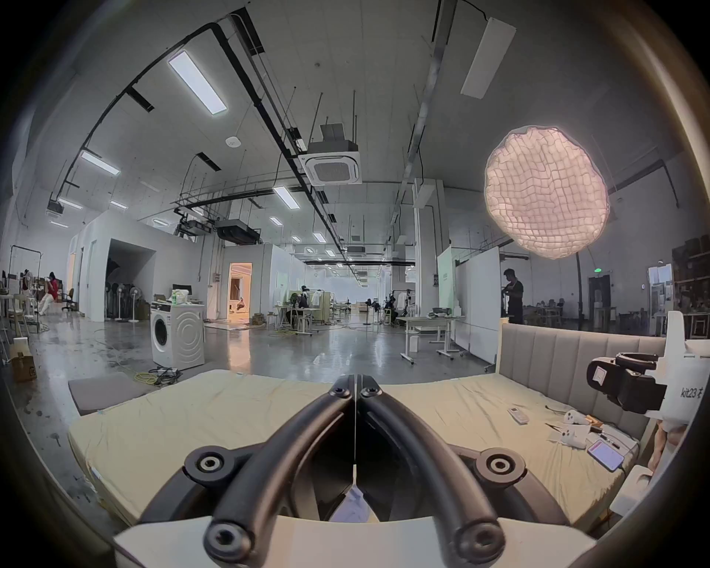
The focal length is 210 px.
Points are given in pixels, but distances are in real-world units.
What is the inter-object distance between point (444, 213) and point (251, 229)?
6.83 m

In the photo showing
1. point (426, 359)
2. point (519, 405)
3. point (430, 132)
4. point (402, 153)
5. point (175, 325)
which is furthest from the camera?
point (402, 153)

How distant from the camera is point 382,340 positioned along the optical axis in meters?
5.14

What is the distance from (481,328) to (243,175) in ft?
26.13

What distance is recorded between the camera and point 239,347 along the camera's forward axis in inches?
148.43

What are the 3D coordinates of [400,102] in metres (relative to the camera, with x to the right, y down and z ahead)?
(0.989, -4.025, 3.424)

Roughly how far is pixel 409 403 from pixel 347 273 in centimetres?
729.2

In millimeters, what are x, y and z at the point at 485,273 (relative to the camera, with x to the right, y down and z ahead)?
(2082, -183, 2958)

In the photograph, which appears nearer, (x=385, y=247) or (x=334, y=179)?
(x=334, y=179)

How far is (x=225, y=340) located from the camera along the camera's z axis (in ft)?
13.71

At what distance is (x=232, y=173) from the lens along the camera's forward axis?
575.4cm

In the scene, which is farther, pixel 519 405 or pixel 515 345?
pixel 515 345

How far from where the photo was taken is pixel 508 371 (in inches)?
40.97

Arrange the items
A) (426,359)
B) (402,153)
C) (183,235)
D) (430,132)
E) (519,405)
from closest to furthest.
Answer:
(519,405) → (426,359) → (430,132) → (402,153) → (183,235)

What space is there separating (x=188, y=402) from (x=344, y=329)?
6393 millimetres

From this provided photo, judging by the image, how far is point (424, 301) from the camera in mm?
6137

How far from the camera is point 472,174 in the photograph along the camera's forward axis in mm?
5662

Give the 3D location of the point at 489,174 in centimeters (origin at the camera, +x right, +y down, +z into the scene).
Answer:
(85.3, -70.0, 104.3)

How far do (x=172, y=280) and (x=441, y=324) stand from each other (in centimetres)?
806.4

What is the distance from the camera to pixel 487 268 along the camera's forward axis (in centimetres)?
289.7

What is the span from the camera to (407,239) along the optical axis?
7868 millimetres

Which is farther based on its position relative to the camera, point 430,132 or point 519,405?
point 430,132

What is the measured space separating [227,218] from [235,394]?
311.45 inches
